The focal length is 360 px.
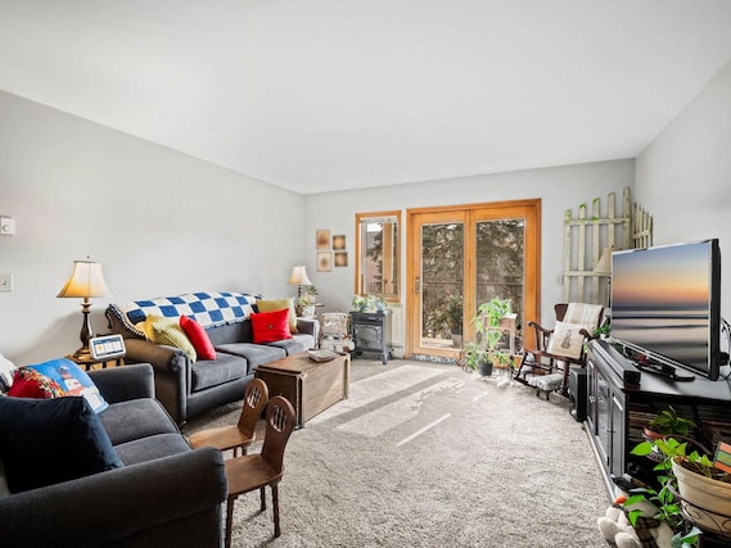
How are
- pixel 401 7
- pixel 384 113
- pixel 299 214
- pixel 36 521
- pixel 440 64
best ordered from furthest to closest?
pixel 299 214 > pixel 384 113 > pixel 440 64 > pixel 401 7 > pixel 36 521

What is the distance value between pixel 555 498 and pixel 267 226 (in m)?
4.43

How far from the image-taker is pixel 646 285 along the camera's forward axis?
2344mm

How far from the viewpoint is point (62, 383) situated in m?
1.66

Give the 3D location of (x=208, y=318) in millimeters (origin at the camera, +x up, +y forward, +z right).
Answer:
(-467, 3691, -1636)

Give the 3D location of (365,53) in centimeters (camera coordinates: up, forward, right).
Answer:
(128, 209, 0)

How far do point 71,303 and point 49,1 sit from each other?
7.44ft

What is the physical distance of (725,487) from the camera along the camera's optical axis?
1262mm

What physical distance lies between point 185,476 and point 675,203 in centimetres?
370

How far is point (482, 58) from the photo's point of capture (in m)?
2.15

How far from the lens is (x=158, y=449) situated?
156 centimetres

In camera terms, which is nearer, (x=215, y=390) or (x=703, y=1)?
(x=703, y=1)

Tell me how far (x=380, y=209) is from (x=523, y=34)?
3549 mm

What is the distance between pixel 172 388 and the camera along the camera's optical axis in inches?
105

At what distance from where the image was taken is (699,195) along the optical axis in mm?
2523

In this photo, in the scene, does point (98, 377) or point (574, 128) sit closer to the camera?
point (98, 377)

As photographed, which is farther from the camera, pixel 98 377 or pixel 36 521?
pixel 98 377

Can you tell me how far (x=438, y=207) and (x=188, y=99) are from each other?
337 cm

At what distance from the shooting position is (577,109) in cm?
286

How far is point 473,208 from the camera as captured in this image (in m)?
4.87

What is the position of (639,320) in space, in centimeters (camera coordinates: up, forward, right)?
(-30, 239, 177)

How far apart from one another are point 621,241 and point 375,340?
10.3 feet

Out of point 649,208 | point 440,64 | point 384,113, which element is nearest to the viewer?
point 440,64
